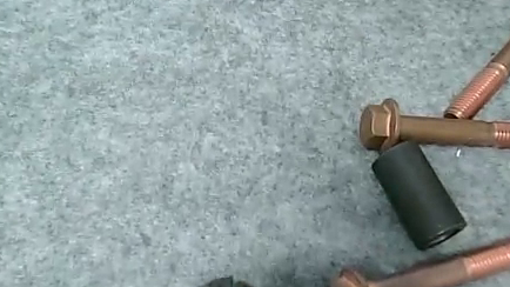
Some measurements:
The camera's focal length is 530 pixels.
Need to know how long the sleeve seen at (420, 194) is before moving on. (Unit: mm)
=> 35 mm
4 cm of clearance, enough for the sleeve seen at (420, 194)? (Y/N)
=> Y
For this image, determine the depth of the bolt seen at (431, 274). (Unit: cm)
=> 17 cm
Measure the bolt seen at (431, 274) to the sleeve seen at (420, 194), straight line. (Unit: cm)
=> 3 cm
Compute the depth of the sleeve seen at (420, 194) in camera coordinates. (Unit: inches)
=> 7 in
